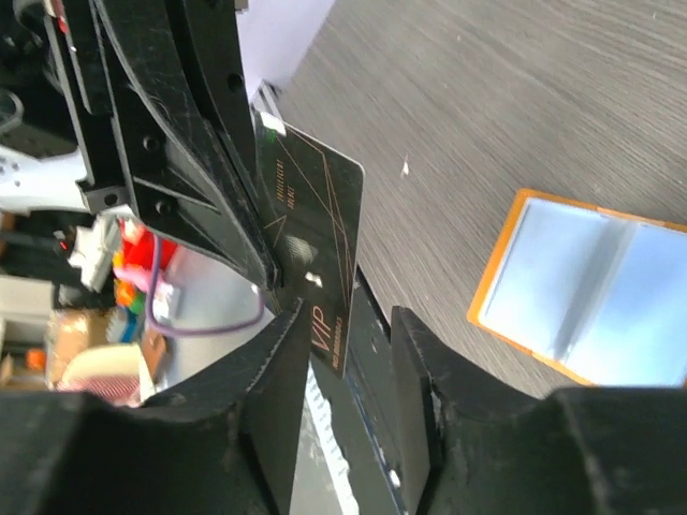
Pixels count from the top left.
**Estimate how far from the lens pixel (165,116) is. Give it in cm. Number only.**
17.1

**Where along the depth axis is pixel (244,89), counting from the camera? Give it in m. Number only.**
0.189

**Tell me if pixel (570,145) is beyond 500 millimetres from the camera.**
no

